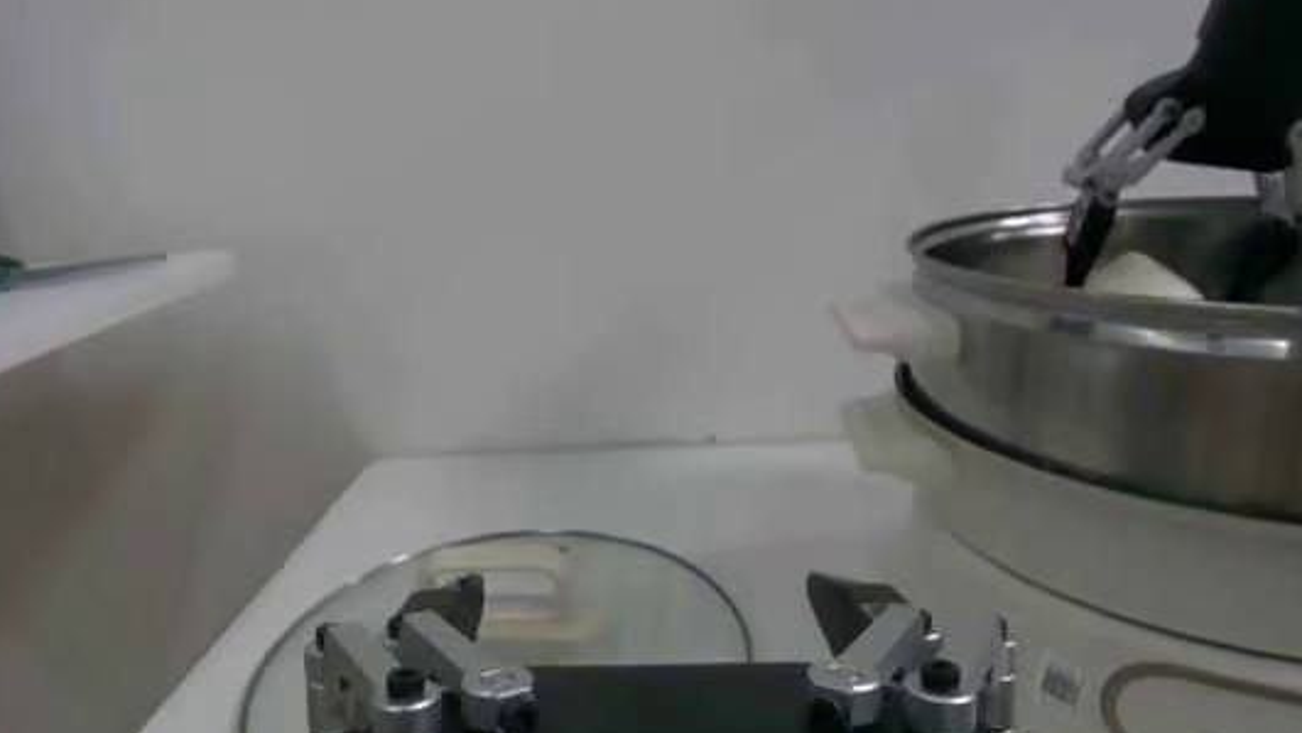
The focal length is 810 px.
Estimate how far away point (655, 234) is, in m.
0.685
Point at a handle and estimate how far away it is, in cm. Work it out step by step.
Position in the image: (896, 324)
Edge pixels: (839, 323), (955, 323)
Span in the image = 955 - 839 = 116 px
Actual span ≈ 5.0 cm
Distance from the camera = focal length * actual span / span in the image = 810 * 5.0 / 116 = 34.9 cm
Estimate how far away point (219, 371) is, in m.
0.752
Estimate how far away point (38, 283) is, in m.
0.541
